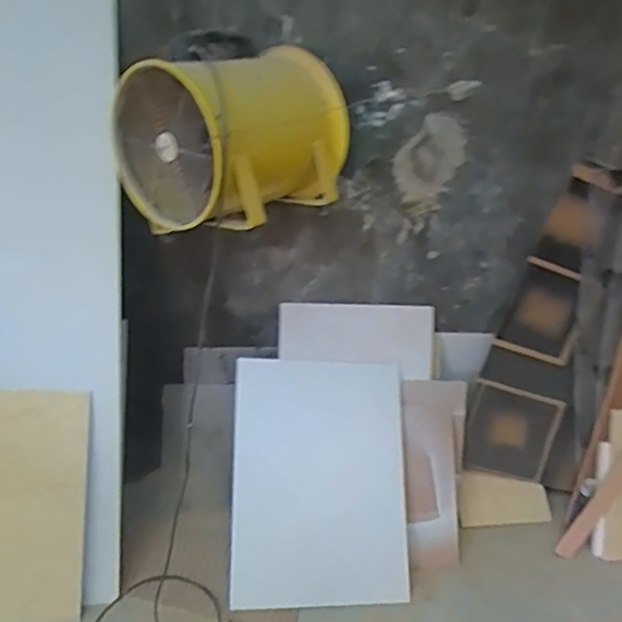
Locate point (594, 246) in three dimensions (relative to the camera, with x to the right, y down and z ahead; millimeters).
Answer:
(888, -202, 1894)

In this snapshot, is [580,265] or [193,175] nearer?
[193,175]

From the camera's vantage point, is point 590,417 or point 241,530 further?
point 590,417

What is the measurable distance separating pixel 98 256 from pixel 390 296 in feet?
3.058

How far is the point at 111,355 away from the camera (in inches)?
62.17

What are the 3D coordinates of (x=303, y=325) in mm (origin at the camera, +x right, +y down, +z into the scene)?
(-22, 44, 1869)

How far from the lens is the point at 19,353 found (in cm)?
144.2

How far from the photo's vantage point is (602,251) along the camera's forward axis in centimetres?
190.6

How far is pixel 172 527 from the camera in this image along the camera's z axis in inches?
67.83

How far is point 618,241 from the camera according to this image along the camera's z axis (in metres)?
1.878

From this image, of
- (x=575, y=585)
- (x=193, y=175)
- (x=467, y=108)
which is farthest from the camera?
(x=575, y=585)

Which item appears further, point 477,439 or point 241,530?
point 477,439

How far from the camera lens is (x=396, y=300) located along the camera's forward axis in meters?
1.929

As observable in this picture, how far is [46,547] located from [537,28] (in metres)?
1.950

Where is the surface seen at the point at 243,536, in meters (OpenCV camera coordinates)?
(-0.197, 0.660, 1.771)

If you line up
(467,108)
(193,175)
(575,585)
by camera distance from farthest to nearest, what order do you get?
(575,585), (467,108), (193,175)

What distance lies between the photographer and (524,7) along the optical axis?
156.4 cm

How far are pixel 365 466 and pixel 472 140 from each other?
1025 millimetres

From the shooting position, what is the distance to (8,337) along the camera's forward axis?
54.98 inches

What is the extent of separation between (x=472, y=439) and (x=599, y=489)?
415 mm

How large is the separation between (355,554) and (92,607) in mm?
731

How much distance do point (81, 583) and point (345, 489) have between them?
79.9cm

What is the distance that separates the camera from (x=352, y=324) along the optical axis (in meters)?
1.907
